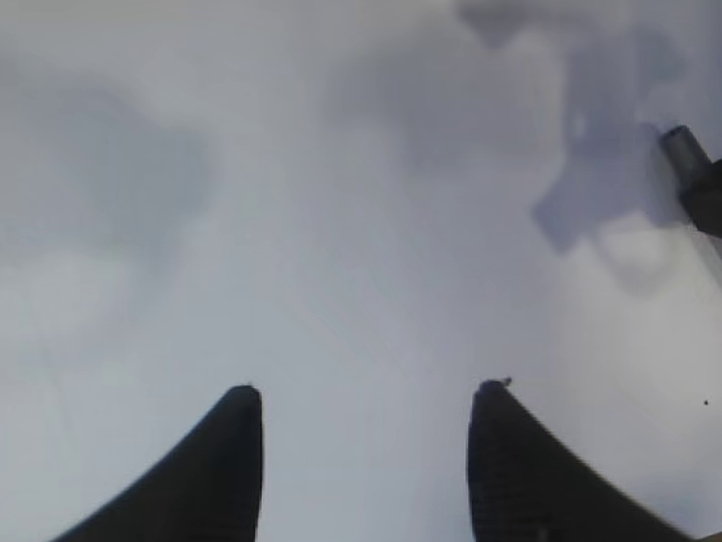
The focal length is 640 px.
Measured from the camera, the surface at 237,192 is 25.0 cm away.
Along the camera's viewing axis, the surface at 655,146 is 28.9 cm out.
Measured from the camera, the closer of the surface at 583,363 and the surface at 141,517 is the surface at 141,517.
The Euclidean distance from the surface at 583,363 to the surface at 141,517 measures 24.9 cm.
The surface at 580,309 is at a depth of 28.8 cm.
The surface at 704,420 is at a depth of 31.0 cm.
